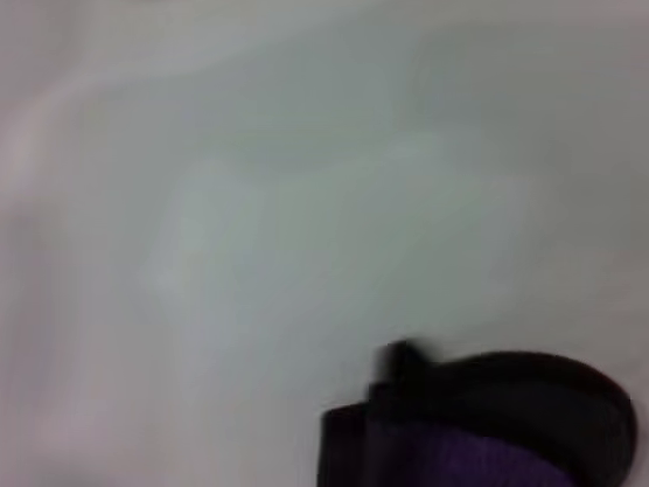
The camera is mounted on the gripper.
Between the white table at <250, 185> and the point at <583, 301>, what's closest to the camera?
The point at <583, 301>.

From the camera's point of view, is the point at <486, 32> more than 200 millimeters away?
Yep.

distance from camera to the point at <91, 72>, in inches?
11.4 inches.

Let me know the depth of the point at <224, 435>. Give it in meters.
0.233 meters.

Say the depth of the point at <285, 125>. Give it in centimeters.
25.8 centimeters.

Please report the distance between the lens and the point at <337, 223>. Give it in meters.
0.242 meters.

